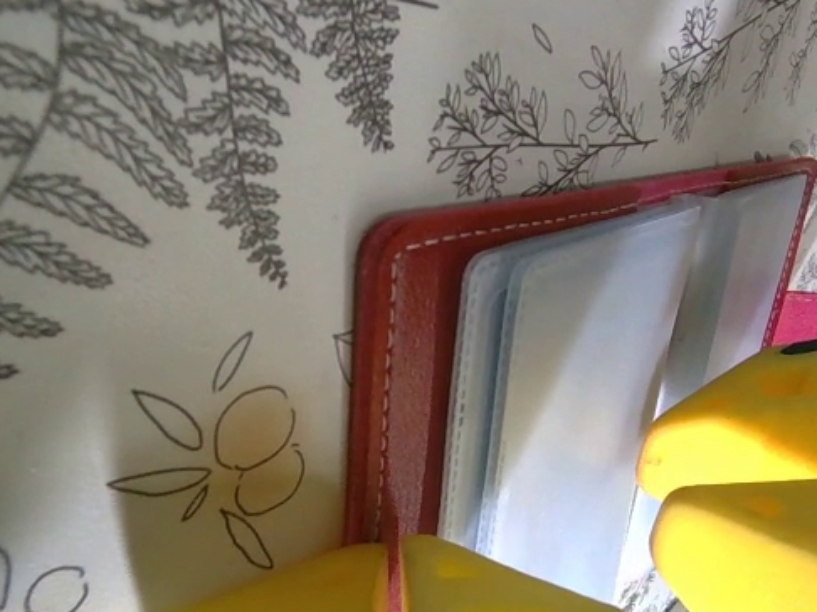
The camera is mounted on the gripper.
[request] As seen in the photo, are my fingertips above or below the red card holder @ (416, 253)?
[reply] below
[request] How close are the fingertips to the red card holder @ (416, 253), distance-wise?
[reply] around 4.6 cm
